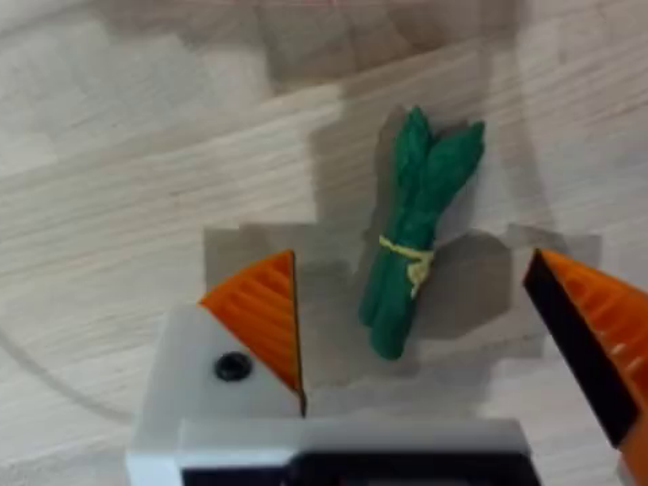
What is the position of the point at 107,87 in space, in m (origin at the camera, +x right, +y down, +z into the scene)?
(-0.087, -0.063, 0.194)

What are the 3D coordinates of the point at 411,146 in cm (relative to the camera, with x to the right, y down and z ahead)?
(3.4, -3.7, 19.3)

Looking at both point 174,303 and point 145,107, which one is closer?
point 145,107

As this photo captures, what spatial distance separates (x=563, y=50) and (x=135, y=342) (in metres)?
0.225

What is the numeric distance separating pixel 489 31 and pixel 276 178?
102 millimetres

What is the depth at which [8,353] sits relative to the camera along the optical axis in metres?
0.229

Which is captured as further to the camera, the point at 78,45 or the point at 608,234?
the point at 608,234

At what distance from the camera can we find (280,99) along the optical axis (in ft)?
0.656

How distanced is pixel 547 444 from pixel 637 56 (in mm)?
191

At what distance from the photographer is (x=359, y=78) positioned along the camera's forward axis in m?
0.200

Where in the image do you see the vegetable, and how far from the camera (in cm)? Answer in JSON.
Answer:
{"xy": [419, 230], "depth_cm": 20.0}

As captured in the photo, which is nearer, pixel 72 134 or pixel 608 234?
pixel 72 134

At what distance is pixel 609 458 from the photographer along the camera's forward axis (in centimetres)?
27.0

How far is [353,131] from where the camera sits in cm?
20.6

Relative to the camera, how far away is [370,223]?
8.63 inches

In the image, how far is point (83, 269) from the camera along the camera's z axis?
21.8cm

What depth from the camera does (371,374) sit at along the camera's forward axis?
24.4cm

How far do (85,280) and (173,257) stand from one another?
4.2cm
